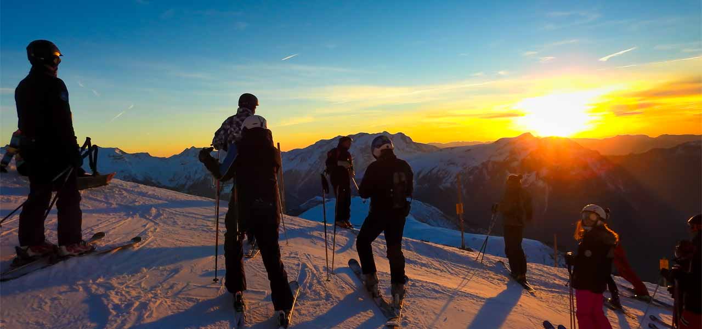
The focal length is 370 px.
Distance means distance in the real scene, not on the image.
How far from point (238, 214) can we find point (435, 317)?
2935 mm

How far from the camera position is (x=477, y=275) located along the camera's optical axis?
8477mm

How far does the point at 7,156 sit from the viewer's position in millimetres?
4793

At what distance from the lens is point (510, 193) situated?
8227 millimetres

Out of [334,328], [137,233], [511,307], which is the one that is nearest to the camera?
[334,328]

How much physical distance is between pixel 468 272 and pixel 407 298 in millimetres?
3713

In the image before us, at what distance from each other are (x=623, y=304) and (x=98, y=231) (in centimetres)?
1075

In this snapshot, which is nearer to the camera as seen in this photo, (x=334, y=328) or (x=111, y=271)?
(x=334, y=328)

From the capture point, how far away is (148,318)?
4047 millimetres

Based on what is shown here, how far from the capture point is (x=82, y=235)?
22.6ft

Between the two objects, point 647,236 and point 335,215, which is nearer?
point 335,215

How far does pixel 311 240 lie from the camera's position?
346 inches

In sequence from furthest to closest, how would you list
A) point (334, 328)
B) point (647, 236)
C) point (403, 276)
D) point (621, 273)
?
point (647, 236) > point (621, 273) > point (403, 276) > point (334, 328)

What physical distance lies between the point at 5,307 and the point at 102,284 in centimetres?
93

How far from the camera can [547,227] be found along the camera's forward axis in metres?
69.2

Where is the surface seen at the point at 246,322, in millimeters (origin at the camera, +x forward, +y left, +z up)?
(4125, 1159, -1756)

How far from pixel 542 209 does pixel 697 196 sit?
25796 mm

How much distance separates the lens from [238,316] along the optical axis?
4.12 m

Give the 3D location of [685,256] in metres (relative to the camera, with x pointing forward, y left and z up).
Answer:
(5.21, -4.70, -1.30)

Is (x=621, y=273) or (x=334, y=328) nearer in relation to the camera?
(x=334, y=328)

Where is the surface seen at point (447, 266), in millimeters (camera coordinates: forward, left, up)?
(8945, -2329, -2448)

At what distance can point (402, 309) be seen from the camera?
16.5ft

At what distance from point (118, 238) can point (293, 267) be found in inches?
131
